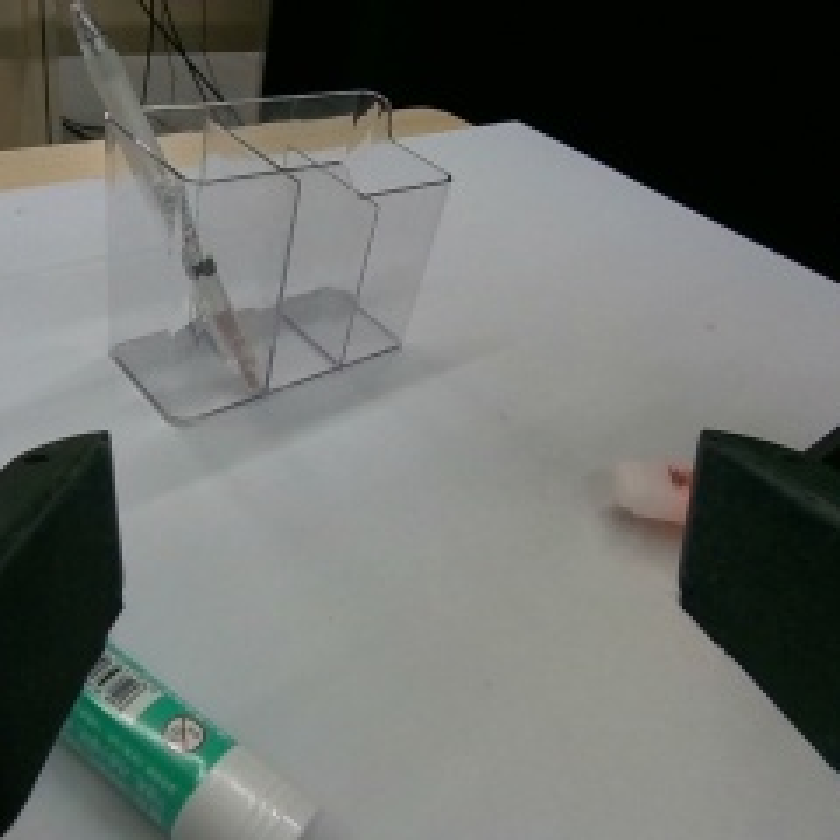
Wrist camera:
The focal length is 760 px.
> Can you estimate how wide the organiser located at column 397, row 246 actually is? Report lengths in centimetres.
13.1 cm.
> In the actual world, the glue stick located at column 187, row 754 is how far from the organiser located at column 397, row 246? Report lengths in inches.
8.3 in.
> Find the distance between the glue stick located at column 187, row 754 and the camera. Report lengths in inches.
6.9 in.
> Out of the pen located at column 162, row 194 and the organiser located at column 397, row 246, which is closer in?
The pen.
